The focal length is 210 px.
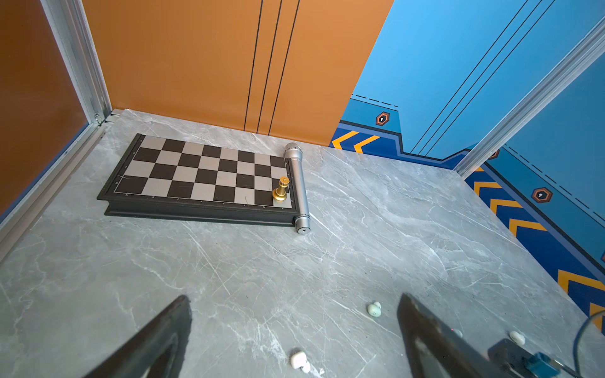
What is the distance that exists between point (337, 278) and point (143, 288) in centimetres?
29.6

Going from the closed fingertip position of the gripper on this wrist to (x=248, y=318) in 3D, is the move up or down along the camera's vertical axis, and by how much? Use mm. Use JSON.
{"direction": "down", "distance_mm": 125}

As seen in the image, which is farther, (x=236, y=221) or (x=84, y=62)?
(x=84, y=62)

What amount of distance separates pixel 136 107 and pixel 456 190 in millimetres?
994

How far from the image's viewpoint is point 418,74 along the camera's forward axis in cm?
58.5

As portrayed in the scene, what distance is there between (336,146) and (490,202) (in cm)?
60.7

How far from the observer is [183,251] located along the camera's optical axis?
33.3 centimetres

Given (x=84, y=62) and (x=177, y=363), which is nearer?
(x=177, y=363)

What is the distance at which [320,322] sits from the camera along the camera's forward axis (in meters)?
0.32

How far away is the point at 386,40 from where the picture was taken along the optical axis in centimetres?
51.5

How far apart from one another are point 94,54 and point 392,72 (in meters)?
0.70

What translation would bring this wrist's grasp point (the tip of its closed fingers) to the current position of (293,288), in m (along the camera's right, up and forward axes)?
(-0.001, -0.107, 0.252)

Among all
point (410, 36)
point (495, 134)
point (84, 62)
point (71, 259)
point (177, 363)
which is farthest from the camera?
point (495, 134)

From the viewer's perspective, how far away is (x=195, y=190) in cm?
36.9

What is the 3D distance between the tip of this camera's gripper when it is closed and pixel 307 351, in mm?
260

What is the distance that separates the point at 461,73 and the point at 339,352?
2.377 ft

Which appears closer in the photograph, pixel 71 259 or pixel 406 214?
pixel 71 259

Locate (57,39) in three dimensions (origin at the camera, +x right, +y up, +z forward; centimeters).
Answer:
(-43.9, 25.1, 39.0)

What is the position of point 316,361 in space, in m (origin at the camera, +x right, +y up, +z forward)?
(0.029, -0.225, 0.289)

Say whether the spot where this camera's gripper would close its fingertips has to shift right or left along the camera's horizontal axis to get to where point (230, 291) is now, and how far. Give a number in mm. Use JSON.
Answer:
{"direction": "left", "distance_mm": 94}

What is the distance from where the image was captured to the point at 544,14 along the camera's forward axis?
524mm

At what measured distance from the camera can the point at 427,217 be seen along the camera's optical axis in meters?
0.58

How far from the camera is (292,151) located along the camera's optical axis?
1.704ft

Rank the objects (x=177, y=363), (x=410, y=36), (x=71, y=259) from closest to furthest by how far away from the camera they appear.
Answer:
(x=177, y=363), (x=71, y=259), (x=410, y=36)

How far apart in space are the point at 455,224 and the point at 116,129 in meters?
0.88

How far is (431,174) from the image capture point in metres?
0.75

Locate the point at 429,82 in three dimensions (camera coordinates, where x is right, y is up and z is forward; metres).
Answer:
(0.385, 0.275, 0.605)
